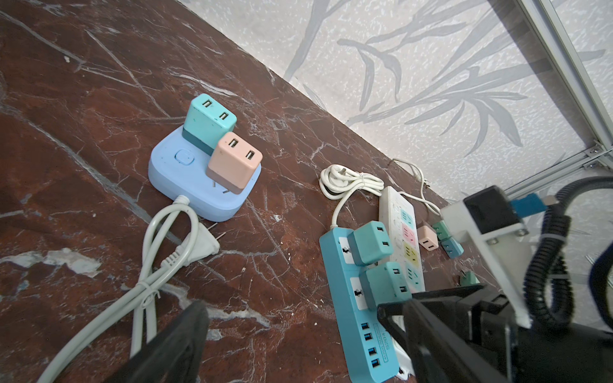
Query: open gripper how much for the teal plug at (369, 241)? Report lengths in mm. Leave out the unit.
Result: 51
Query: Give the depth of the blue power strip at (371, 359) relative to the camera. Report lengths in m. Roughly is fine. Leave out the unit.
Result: 0.22
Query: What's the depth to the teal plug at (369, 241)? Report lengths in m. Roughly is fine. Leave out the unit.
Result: 0.27
